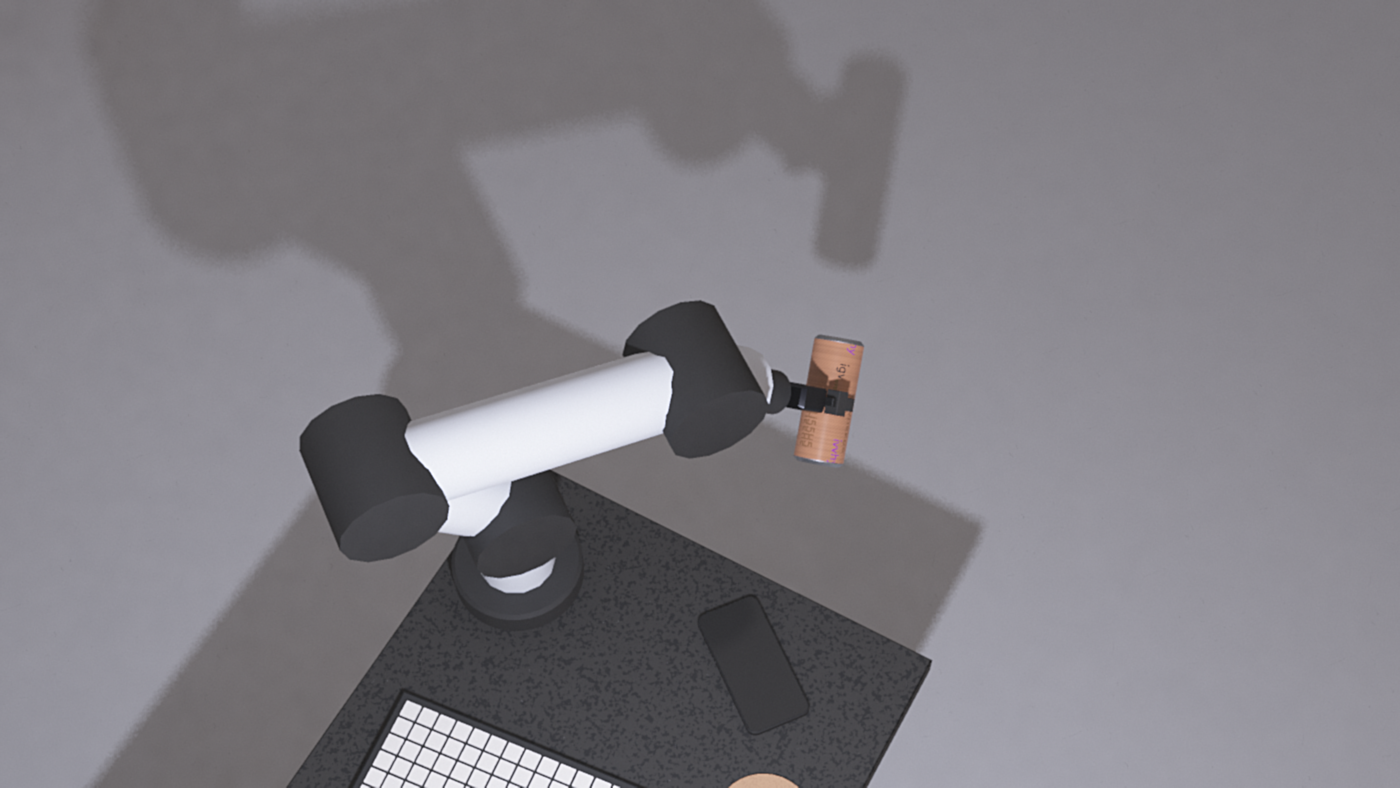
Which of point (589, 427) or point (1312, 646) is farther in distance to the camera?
point (1312, 646)

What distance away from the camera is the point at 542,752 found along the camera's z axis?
6.153 ft

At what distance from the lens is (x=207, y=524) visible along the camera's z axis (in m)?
2.730

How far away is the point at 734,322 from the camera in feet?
9.537

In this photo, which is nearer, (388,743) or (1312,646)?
(388,743)

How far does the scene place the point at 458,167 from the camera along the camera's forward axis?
120.72 inches

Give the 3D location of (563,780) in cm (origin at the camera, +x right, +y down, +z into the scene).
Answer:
(-13.4, 37.9, 185.7)

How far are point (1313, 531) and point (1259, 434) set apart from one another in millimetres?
169

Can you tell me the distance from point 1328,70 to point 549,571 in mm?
1858

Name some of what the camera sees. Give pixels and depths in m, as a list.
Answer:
- phone (753, 665): 1.929 m

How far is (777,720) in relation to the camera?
189.8 cm

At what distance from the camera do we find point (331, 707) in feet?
8.475

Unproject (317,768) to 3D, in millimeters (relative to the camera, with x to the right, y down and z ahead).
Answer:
(-380, 373, 1883)

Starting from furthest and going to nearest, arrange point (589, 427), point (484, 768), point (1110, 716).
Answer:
point (1110, 716)
point (484, 768)
point (589, 427)

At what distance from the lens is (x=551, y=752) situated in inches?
73.85

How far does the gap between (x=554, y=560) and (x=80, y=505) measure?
1087 millimetres

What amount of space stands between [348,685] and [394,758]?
750 millimetres

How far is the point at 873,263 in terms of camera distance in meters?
2.963
